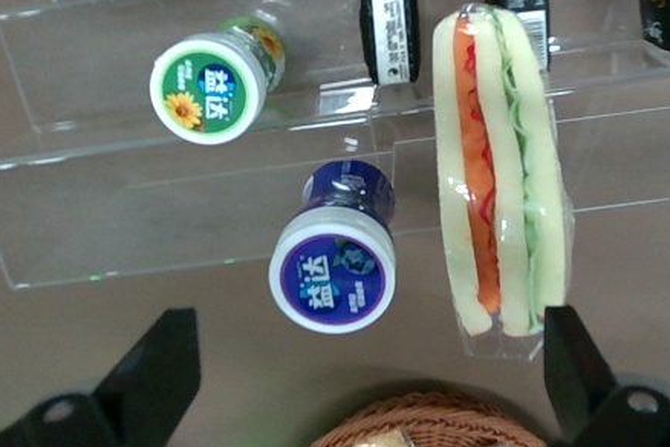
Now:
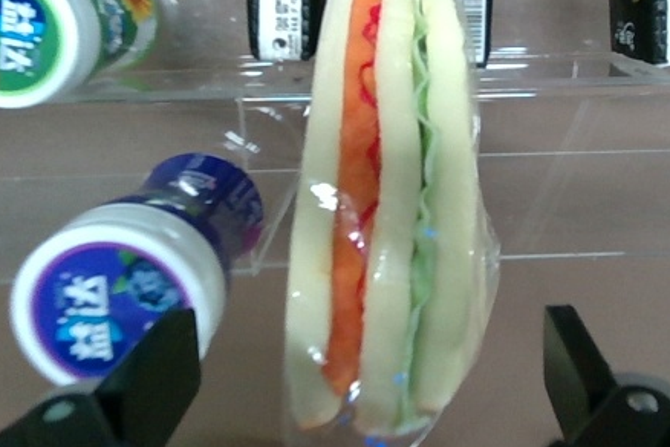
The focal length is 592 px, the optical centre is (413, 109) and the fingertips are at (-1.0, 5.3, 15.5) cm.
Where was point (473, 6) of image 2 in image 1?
[536, 28]
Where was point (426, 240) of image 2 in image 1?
[532, 212]
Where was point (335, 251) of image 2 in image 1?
[471, 224]
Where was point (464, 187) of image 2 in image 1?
[552, 173]
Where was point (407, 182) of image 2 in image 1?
[513, 174]
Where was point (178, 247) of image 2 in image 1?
[368, 232]
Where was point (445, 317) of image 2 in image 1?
[551, 260]
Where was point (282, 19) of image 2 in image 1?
[393, 54]
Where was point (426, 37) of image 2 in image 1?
[511, 67]
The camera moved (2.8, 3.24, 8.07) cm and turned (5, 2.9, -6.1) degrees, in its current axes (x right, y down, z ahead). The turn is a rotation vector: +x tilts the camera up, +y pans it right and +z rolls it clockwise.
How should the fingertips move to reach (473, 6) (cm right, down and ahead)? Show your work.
Match in image 1: (536, 28)
Lens distortion: small
Without the rotation = (536, 28) rotated by (-5, -2.9, 6.1) degrees = (509, 92)
Disparity in y = 92 - 6 = 86 px
Pixels from centre = 92 - 109 = -17 px
Depth = (focal length × move down - pixels from centre × move ahead) / disparity = (592 × 3.24 - (-17) × 8.07) / 86 = (1918.08 - (-137.19)) / 86 = 2055.27 / 86 = 23.9 cm
Right of the camera = (x - centre x) × depth / focal length = (473 - 413) × 23.9 / 592 = 2.4 cm
Down from the camera = (y - centre y) × depth / focal length = (6 - 109) × 23.9 / 592 = -4.2 cm
Offset = (right, down, depth) - fingertips = (2.4, -4.2, 23.9) - (-1.0, 5.3, 15.5) = (3.4, -9.5, 8.4) cm
If I closed now, would that point be between the fingertips? no
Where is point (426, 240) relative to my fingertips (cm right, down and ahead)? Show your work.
Match in image 1: (532, 212)
Lens distortion: small
Without the rotation = (532, 212) rotated by (-5, -2.9, 6.1) degrees = (489, 276)
Disparity in x = 489 - 426 = 63 px
Pixels from centre = 489 - 413 = 76 px
Depth = (focal length × move right - pixels from centre × move ahead) / disparity = (592 × 2.8 - 76 × 8.07) / 63 = (1657.6 - 613.32) / 63 = 1044.28 / 63 = 16.6 cm
Right of the camera = (x - centre x) × depth / focal length = (426 - 413) × 16.6 / 592 = 0.4 cm
Down from the camera = (y - centre y) × depth / focal length = (240 - 109) × 16.6 / 592 = 3.7 cm
Offset = (right, down, depth) - fingertips = (0.4, 3.7, 16.6) - (-1.0, 5.3, 15.5) = (1.4, -1.6, 1.1) cm
If I closed now, would that point be between the fingertips? maybe
